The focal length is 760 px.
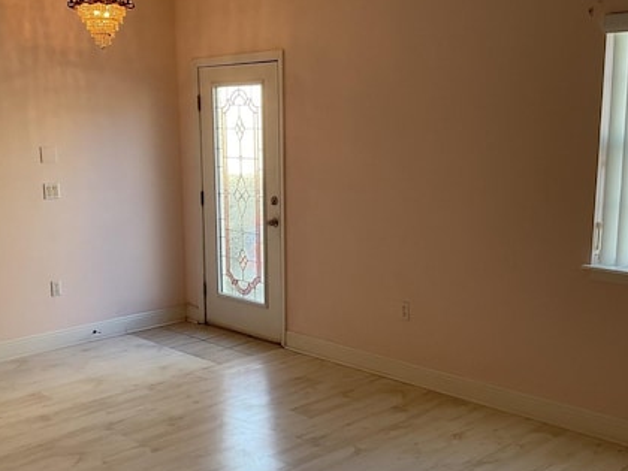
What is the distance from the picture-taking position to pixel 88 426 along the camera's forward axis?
400 cm

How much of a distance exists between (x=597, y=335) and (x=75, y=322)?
363 centimetres

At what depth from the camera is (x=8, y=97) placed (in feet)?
16.7

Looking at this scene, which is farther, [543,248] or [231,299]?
[231,299]

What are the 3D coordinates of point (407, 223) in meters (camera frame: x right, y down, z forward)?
(0.56, -0.07, 4.62)

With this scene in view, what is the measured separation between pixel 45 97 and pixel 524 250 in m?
3.36

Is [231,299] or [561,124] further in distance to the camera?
[231,299]

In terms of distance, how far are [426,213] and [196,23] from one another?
8.16ft

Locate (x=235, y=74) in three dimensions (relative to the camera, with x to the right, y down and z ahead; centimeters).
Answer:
(-56, -116, 553)

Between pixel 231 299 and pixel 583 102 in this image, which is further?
pixel 231 299

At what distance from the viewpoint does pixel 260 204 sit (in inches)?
218

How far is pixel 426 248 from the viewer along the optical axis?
14.9 feet

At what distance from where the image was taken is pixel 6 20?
5.05 meters

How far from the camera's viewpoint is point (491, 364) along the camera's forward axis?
4289mm

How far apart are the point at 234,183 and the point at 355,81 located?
140cm

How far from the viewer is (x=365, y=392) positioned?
14.8 ft

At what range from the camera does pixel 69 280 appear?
5517mm

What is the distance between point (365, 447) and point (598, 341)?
128cm

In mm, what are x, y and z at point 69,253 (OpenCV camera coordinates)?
(-1775, 131, 5500)

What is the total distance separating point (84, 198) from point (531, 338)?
10.8ft

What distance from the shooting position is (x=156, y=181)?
6003 millimetres
